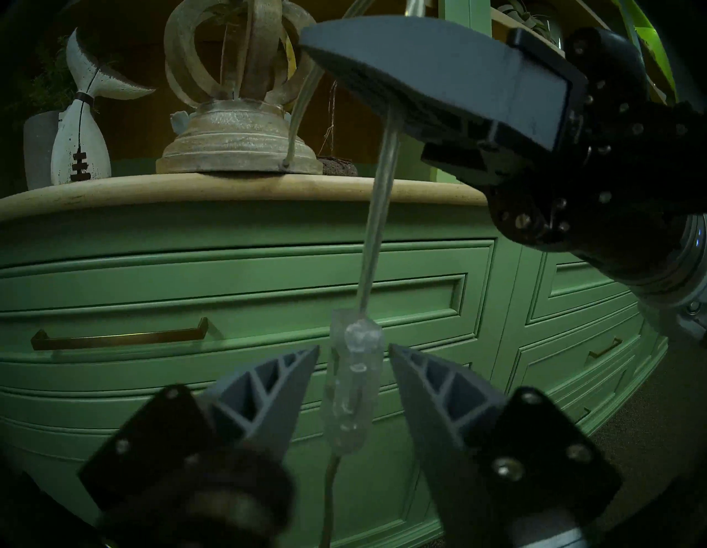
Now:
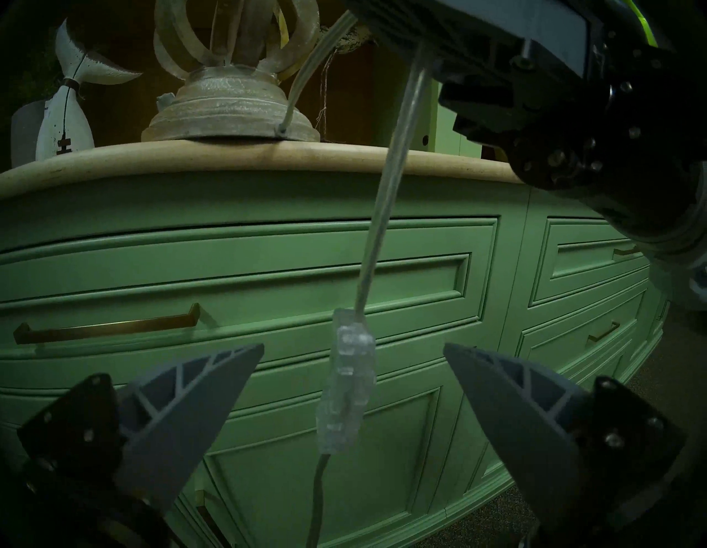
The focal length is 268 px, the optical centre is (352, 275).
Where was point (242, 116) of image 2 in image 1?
[249, 152]
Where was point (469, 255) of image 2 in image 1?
[465, 276]
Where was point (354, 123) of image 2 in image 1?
[361, 139]
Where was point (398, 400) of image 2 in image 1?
[393, 412]
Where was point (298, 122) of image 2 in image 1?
[301, 155]
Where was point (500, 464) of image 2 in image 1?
hidden
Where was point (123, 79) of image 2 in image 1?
[136, 95]
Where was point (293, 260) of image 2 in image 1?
[295, 279]
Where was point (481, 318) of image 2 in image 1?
[477, 335]
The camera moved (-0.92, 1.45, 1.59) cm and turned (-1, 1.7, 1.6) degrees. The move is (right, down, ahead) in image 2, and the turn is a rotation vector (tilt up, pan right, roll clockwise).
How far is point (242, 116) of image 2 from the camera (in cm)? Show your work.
In image 1: (249, 152)
Lens distortion: too large to triangulate
Depth by eye ≈ 15.5 cm
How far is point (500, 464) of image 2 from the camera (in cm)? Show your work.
In image 1: hidden, so can't triangulate
Depth by eye ≈ 56.6 cm
